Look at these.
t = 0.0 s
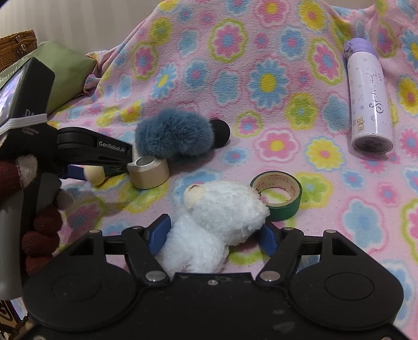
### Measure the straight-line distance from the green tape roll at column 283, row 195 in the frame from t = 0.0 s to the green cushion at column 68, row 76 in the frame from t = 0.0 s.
21.2 inches

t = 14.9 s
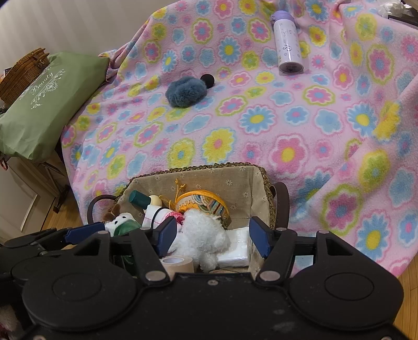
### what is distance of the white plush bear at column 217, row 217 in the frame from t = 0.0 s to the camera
4.5 inches

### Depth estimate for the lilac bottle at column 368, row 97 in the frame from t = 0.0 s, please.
7.2 inches

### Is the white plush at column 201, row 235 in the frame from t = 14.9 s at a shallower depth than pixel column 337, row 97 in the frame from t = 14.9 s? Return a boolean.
true

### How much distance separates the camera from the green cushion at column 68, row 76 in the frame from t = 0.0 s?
13.7 inches

